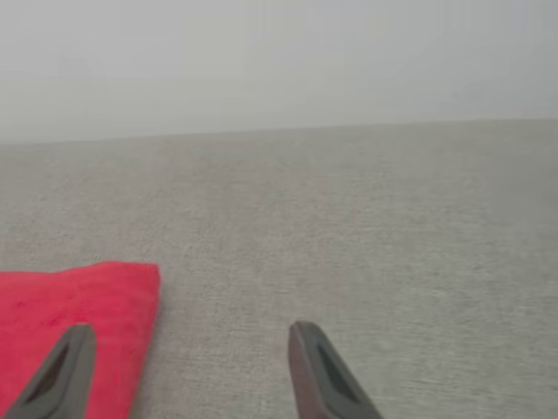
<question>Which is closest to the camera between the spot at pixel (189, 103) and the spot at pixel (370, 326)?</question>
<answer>The spot at pixel (370, 326)</answer>
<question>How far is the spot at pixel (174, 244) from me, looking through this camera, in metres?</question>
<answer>0.289 meters</answer>
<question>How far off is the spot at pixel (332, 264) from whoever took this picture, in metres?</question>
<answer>0.269 meters</answer>
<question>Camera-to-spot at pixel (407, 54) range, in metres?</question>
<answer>0.588 meters</answer>
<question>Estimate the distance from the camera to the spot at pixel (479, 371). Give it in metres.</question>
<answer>0.214 meters</answer>
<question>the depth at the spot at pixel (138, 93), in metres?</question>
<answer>0.613 meters</answer>
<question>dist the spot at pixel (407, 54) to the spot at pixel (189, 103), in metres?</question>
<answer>0.260 meters</answer>
